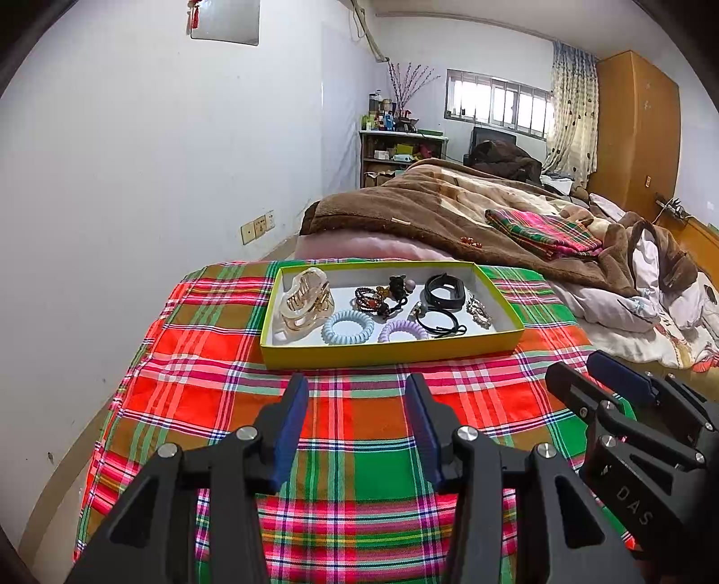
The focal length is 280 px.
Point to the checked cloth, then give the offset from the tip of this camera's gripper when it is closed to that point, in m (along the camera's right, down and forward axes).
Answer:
[216, 342], offset (-0.156, 0.002, 0.152)

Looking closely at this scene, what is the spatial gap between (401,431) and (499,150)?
240.3cm

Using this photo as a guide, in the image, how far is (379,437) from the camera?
20.6cm

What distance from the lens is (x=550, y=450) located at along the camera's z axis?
2.42 inches

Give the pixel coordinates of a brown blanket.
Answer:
[427, 202]

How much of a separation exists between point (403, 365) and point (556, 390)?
0.545 feet

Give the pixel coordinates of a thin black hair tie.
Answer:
(443, 322)

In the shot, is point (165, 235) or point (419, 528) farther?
point (165, 235)

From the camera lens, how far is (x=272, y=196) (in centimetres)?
126.3

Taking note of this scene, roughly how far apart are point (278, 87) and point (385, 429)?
1485mm

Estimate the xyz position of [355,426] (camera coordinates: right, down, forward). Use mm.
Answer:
(0, 97, 213)

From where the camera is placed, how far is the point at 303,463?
18.6 cm

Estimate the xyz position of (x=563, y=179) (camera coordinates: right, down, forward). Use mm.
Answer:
(1857, -1166, 1742)

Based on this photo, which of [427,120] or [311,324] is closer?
[311,324]

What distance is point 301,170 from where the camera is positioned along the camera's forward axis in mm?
1432

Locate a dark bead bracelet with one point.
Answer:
[375, 299]

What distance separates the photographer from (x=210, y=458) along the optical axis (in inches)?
2.66

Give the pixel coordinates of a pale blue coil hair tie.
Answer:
(347, 327)

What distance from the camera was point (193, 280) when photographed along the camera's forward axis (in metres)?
0.38

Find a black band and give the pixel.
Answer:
[445,286]

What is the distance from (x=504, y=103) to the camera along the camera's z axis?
176.0 centimetres

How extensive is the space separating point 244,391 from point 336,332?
0.389 ft

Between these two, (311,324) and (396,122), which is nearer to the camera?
(311,324)
